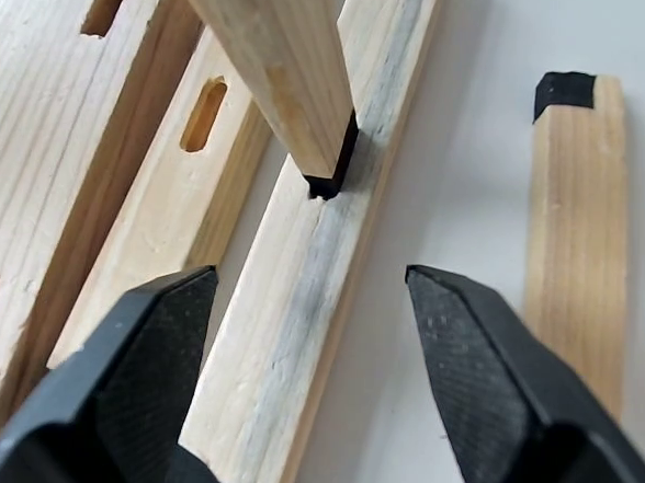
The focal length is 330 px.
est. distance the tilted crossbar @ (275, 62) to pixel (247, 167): 7.2 centimeters.
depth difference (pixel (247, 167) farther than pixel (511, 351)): 7.6 centimeters.
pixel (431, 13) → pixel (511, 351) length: 12.8 centimeters.
